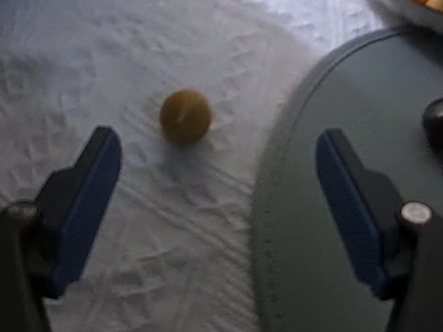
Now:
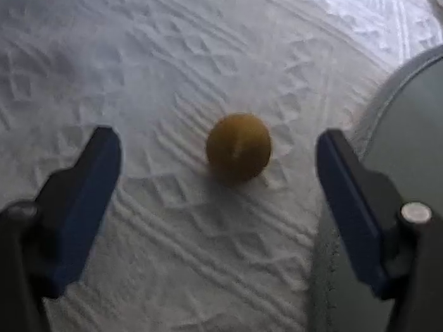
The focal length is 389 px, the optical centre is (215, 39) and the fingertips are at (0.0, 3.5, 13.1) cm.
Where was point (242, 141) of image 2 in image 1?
[185, 110]
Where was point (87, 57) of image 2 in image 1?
[66, 58]
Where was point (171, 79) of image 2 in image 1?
[134, 71]
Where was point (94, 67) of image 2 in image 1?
[72, 65]
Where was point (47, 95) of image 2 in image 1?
[36, 88]
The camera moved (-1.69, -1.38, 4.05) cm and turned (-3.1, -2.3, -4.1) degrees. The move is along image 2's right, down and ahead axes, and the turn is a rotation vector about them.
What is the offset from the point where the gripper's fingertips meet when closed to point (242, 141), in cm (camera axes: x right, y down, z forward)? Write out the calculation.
Match in image 1: (185, 110)
Lens distortion: small
With the camera's turn undone = (185, 110) rotated by (3.1, 2.3, 4.1) degrees = (197, 87)
Shift in y = 87 - 141 = -54 px
Pixels from centre = 87 - 39 = 48 px
Depth = (focal length · move down - pixels from centre · move ahead) / shift = (389 · (-1.38) - 48 · 4.05) / (-54) = (-536.82 - 194.4) / (-54) = -731.22 / (-54) = 13.5 cm
Right of the camera ≈ 1.0 cm
Down from the camera ≈ 3.7 cm
From the fingertips = (right, down, depth) - fingertips = (1.0, 3.7, 13.5) - (0.0, 3.5, 13.1) = (1.0, 0.2, 0.4) cm
Is that point where the fingertips would close? yes
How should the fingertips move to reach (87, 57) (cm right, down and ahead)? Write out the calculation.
Match in image 1: (66, 58)
Lens distortion: small
With the camera's turn undone = (66, 58) rotated by (3.1, 2.3, 4.1) degrees = (83, 27)
Shift in y = 27 - 57 = -30 px
Pixels from centre = 27 - 39 = -12 px
Depth = (focal length · move down - pixels from centre · move ahead) / shift = (389 · (-1.38) - (-12) · 4.05) / (-30) = (-536.82 - (-48.6)) / (-30) = -488.22 / (-30) = 16.3 cm
Right of the camera ≈ -5.6 cm
Down from the camera ≈ 0.8 cm
From the fingertips = (right, down, depth) - fingertips = (-5.6, 0.8, 16.3) - (0.0, 3.5, 13.1) = (-5.6, -2.7, 3.2) cm
Is that point where the fingertips would close? no
